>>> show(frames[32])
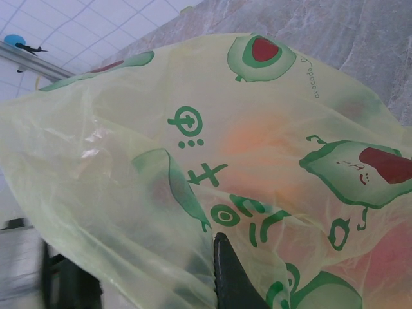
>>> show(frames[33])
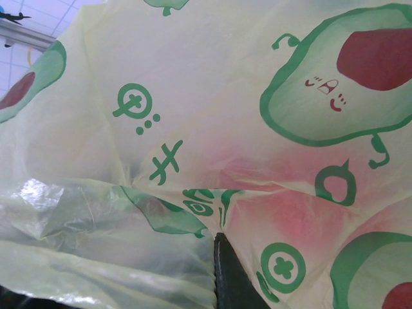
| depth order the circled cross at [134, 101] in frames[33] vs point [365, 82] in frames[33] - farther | the circled cross at [134, 101] in frames[33] |
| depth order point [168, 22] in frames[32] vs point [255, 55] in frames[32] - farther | point [168, 22] in frames[32] |
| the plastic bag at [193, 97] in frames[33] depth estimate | 22 centimeters |
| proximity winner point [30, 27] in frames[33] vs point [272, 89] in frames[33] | point [272, 89] in frames[33] |
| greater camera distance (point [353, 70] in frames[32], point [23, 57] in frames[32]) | point [23, 57] in frames[32] |
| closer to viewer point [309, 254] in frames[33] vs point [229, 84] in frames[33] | point [309, 254] in frames[33] |
